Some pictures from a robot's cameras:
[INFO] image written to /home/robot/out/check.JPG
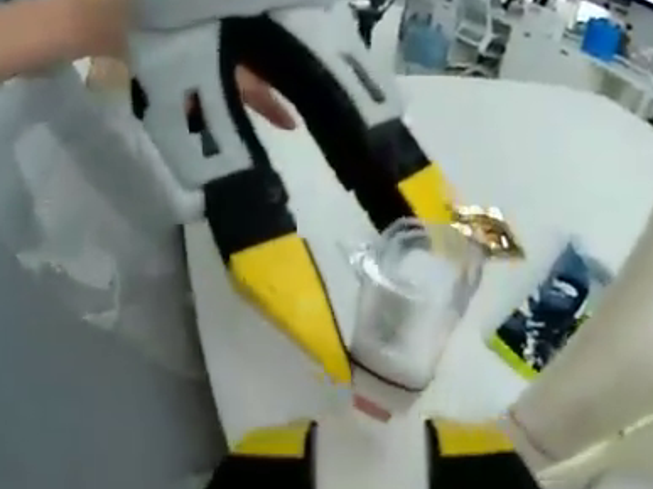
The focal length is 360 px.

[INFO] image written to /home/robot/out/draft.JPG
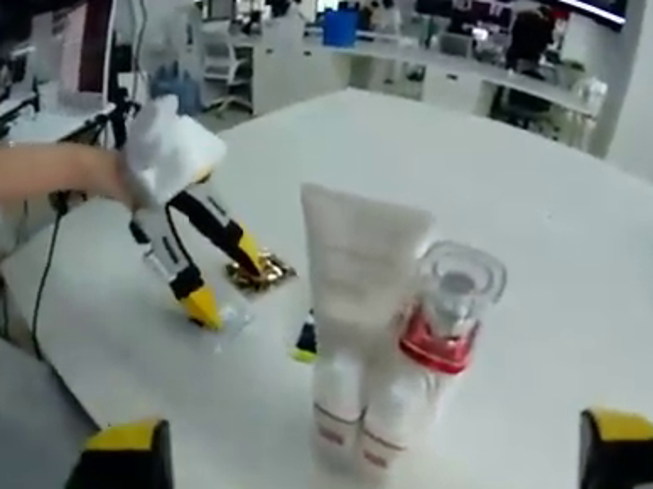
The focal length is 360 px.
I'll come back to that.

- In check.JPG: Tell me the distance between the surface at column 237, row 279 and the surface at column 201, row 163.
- 3.5 cm
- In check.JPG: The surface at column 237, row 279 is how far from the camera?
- 9.5 cm
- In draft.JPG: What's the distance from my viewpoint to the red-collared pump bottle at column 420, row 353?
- 15.8 cm
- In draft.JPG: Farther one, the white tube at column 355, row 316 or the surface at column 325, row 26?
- the surface at column 325, row 26
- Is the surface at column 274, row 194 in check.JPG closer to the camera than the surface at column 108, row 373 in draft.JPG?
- yes
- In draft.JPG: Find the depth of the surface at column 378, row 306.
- 17.0 cm
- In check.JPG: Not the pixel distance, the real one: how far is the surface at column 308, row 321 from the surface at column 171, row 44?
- 10.0 cm
